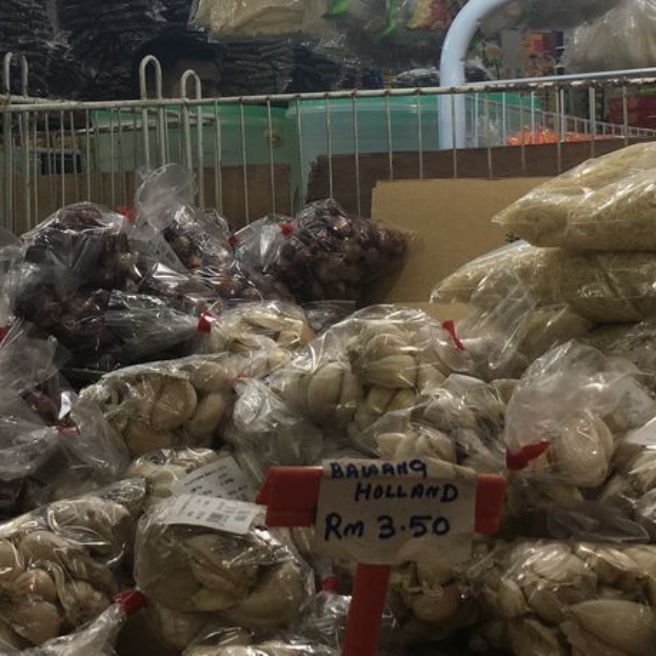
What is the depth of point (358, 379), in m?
1.395
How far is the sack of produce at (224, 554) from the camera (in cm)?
119.1
